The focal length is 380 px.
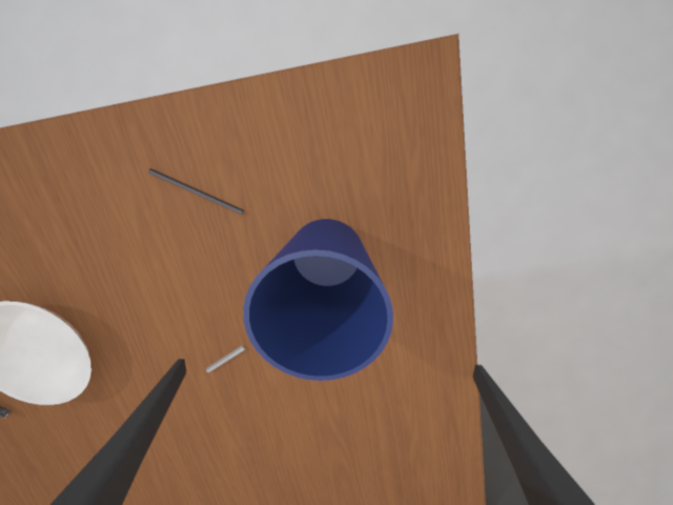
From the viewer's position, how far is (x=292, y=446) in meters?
0.355

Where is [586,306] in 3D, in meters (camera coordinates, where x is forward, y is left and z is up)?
(1.353, -0.887, -0.192)

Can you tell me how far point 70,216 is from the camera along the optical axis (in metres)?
0.278

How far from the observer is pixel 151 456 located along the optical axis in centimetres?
36.5

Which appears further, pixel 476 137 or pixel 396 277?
pixel 476 137

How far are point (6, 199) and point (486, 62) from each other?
115.5 cm

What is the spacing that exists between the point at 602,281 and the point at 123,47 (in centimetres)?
168.9

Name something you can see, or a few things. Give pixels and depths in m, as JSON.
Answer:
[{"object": "bowl", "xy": [40, 356], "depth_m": 0.320}, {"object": "cup", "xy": [319, 305], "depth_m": 0.266}]

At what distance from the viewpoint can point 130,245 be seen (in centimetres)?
28.5

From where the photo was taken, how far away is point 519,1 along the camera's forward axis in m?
1.023

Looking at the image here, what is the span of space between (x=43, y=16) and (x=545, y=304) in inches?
70.86

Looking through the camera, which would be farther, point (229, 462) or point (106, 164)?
point (229, 462)

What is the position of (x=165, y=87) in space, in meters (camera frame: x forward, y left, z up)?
(1.126, 0.505, 0.486)

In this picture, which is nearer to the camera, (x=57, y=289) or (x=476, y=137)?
(x=57, y=289)

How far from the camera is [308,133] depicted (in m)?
0.252

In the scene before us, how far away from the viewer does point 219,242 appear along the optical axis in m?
0.282

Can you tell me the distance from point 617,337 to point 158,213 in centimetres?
164.8

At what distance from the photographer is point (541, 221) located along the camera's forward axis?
124.3 centimetres
